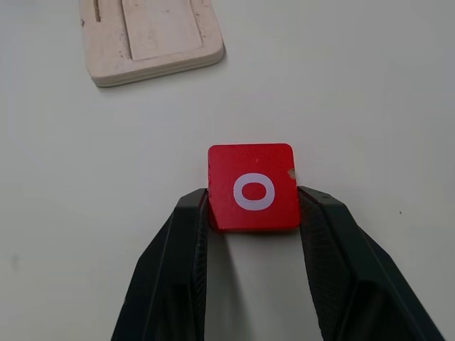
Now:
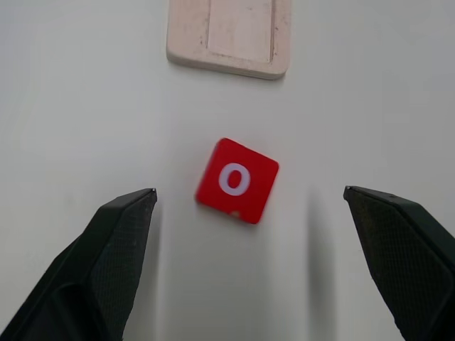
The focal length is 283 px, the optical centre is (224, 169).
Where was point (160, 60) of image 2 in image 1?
[90, 90]
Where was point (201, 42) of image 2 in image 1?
[122, 56]
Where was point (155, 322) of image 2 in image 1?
out of view
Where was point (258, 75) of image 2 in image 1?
[194, 64]
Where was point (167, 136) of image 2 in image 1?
[113, 160]
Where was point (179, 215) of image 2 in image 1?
hidden
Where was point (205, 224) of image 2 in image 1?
hidden
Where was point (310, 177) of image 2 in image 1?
[297, 147]
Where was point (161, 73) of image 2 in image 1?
[93, 102]
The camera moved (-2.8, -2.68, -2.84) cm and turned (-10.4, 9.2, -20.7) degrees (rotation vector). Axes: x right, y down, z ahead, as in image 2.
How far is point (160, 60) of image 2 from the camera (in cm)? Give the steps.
In image 1: (90, 90)
Lens distortion: small
Corrected for the turn = (90, 90) rotated by (10.4, -9.2, 20.7) degrees = (70, -40)
Parallax in y = -40 - 60 = -100 px
Pixels from centre = -40 - 169 = -209 px
Depth = (focal length * move down - pixels from centre * move ahead) / parallax = (283 * (-2.68) - (-209) * (-2.84)) / (-100) = (-758.44 - 593.56) / (-100) = -1352 / (-100) = 13.5 cm
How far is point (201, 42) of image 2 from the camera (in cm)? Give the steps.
In image 1: (122, 56)
Lens distortion: small
Corrected for the turn = (122, 56) rotated by (10.4, -9.2, 20.7) degrees = (120, -63)
Parallax in y = -63 - 42 = -105 px
Pixels from centre = -63 - 169 = -232 px
Depth = (focal length * move down - pixels from centre * move ahead) / parallax = (283 * (-2.68) - (-232) * (-2.84)) / (-105) = (-758.44 - 658.88) / (-105) = -1417.32 / (-105) = 13.5 cm
